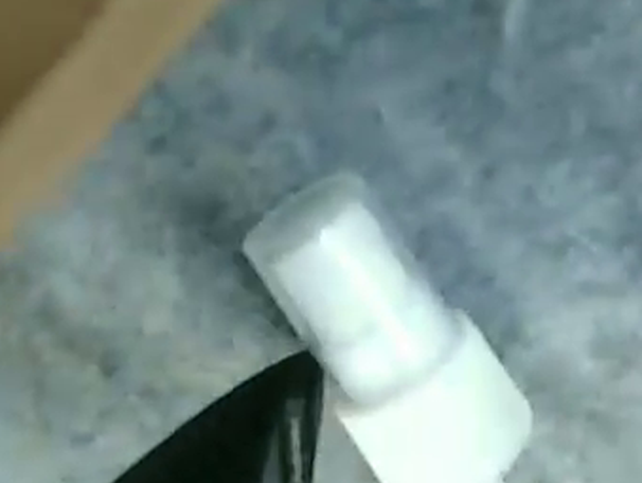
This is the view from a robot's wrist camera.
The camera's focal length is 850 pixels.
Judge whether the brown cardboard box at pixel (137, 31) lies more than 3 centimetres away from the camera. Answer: Yep.
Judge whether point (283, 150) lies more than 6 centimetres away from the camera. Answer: Yep.
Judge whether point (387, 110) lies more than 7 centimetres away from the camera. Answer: Yep.
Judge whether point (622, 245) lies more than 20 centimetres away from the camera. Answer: Nope.
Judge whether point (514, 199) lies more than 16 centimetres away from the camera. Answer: Nope.
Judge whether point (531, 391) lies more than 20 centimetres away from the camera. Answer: Nope.
